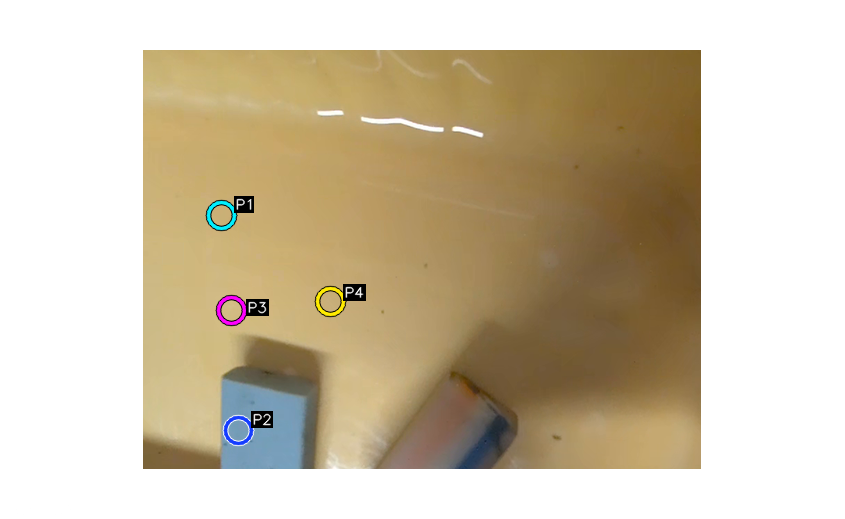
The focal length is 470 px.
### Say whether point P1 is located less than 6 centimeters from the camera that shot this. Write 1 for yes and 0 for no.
0

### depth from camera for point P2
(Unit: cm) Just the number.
12.5

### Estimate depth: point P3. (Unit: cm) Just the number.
13.4

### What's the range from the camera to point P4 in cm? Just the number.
13.0

